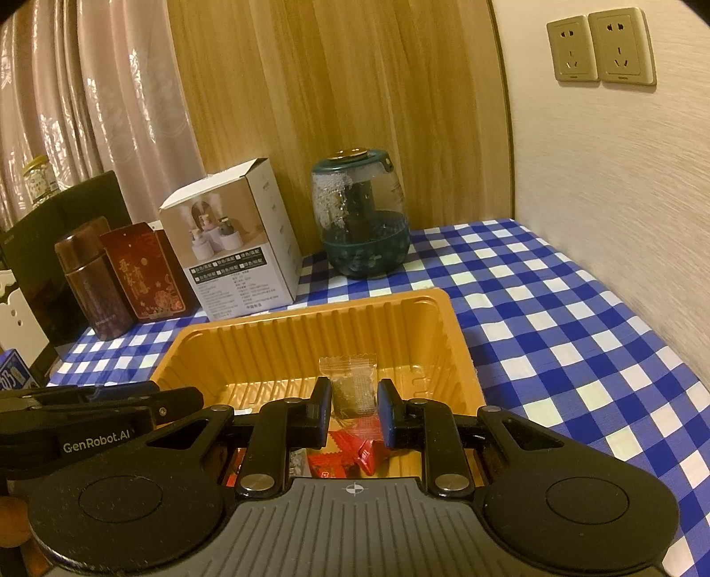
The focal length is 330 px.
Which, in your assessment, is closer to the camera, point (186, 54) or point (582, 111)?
point (582, 111)

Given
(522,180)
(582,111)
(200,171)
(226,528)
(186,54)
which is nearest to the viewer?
(226,528)

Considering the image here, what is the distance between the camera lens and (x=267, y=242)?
0.386 m

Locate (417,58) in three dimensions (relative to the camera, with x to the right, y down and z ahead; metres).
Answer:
(0.096, -0.374, 0.389)

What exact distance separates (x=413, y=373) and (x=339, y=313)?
0.086m

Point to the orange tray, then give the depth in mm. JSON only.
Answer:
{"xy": [311, 329], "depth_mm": 299}

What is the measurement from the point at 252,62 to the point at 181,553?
1.754ft

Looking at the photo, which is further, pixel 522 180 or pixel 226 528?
pixel 522 180

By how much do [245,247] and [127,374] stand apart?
24.4 centimetres

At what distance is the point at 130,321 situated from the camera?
0.474 meters

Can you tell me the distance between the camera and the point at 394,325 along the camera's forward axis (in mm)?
291

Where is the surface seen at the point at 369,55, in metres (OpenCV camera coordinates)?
(0.023, -0.369, 0.383)

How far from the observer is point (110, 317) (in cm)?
44.3

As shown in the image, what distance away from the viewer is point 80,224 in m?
0.595

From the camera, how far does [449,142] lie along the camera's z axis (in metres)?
0.466

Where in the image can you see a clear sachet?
(351, 377)

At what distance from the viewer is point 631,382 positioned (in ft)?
0.700

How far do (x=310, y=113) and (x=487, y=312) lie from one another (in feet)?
1.209

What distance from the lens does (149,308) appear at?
46.1cm
